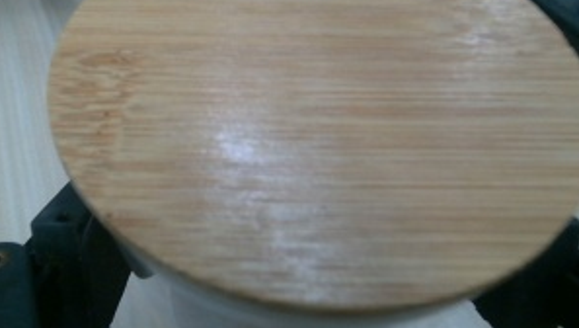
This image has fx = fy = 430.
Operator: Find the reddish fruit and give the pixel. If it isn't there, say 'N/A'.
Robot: N/A
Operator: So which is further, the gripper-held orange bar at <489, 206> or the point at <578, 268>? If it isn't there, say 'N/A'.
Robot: N/A
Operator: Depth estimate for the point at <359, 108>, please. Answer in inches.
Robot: About 1.9 inches
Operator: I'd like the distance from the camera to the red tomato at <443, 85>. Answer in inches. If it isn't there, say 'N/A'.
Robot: N/A
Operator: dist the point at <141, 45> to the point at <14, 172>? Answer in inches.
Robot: About 5.2 inches
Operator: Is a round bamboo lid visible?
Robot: Yes
